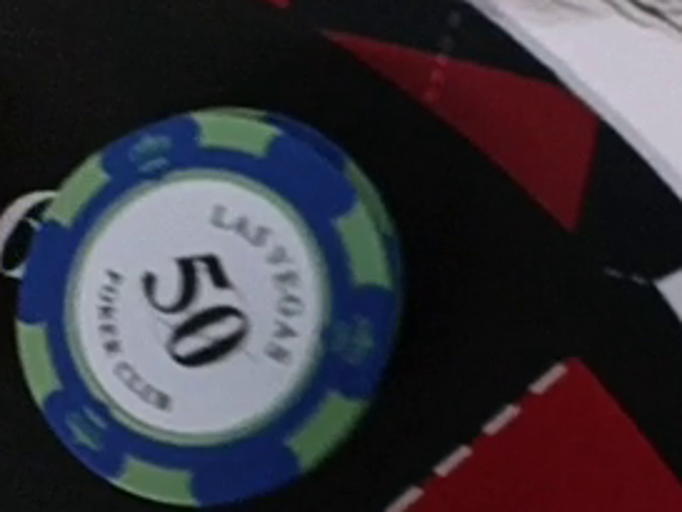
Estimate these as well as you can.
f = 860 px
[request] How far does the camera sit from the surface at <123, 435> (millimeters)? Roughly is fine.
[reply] ~84 millimeters.
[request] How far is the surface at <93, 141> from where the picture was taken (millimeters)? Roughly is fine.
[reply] ~112 millimeters.
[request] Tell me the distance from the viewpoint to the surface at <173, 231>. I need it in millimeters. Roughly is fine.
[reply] ~87 millimeters.
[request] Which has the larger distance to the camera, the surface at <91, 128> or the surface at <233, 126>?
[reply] The surface at <91, 128>.
